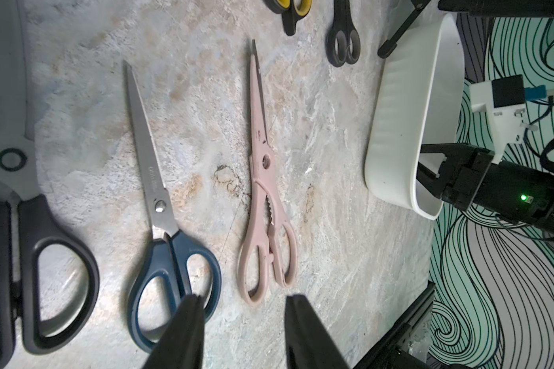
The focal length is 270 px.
Operator: Calculate the tool-frame translation, excluding approach, that aligns the gripper with the white rounded plastic storage box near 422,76.
A. right by 21.1 cm and down by 2.6 cm
B. left by 21.1 cm and down by 2.6 cm
C. right by 21.1 cm and up by 2.6 cm
D. left by 21.1 cm and up by 2.6 cm
Robot: C
Operator: Is the large black scissors near 10,185 inside 9 cm of the manipulator's finger tips?
A. No
B. Yes
Robot: A
Operator: Give the distance from the end effector fingertips to the blue scissors near 171,247.
A. 9.1 cm
B. 6.0 cm
Robot: A
